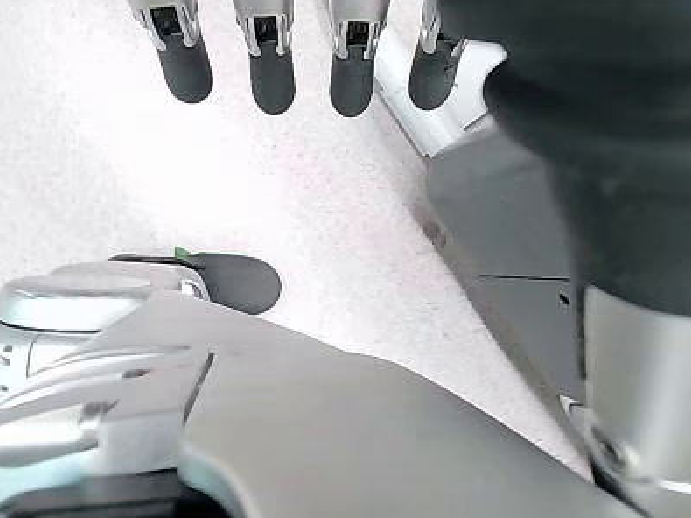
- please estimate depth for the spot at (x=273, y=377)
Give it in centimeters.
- around 13.2 cm
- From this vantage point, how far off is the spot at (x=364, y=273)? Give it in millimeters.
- around 659 mm
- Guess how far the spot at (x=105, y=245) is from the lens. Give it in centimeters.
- around 60.3 cm
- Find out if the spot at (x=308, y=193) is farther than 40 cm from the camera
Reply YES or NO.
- YES
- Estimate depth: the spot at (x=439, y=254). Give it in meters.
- around 0.670 m
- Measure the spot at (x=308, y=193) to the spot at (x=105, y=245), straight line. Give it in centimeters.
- around 23.3 cm
